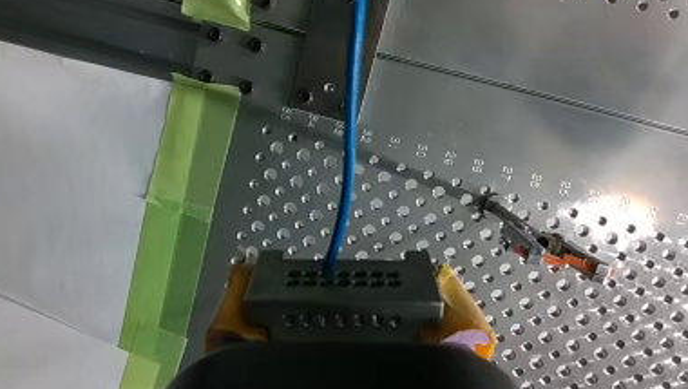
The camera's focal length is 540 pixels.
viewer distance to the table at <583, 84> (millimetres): 368
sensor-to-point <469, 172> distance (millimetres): 382
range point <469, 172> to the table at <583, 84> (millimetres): 93
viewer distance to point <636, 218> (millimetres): 375
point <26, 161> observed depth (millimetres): 415
